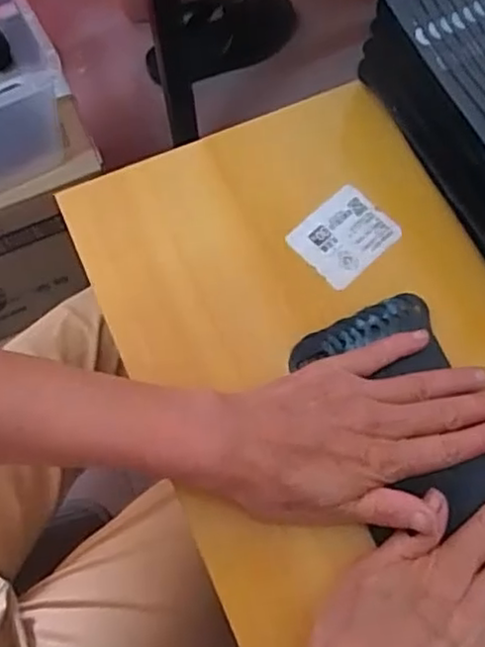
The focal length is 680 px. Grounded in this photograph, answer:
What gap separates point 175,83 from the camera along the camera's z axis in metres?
1.124

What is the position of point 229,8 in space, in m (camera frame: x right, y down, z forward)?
(-0.021, -0.523, 1.099)

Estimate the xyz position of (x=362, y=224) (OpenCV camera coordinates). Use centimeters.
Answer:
(7.6, -6.3, 42.1)

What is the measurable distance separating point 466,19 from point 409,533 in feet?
0.935

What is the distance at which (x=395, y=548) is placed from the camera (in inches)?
13.32

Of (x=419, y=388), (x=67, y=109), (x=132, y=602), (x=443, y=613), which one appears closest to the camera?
(x=443, y=613)

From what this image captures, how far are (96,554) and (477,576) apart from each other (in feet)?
0.949

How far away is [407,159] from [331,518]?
0.231 meters

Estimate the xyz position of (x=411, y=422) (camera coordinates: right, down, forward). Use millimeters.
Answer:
(90, 52, 358)

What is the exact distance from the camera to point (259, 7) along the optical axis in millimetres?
1094

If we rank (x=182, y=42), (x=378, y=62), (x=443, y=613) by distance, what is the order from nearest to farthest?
(x=443, y=613)
(x=378, y=62)
(x=182, y=42)

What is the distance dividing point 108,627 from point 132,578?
0.035 metres

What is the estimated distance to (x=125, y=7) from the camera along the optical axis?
44.30 inches

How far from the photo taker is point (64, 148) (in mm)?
692

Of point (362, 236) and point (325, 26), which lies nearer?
point (362, 236)

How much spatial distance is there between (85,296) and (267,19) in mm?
699

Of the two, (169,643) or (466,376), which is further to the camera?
(169,643)

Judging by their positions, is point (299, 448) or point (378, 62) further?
point (378, 62)

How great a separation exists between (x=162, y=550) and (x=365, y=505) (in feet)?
0.667

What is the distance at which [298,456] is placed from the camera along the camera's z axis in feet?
1.107

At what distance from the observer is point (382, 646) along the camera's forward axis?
0.311 m

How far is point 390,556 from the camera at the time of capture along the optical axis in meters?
0.336

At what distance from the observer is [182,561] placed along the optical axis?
48.2 centimetres
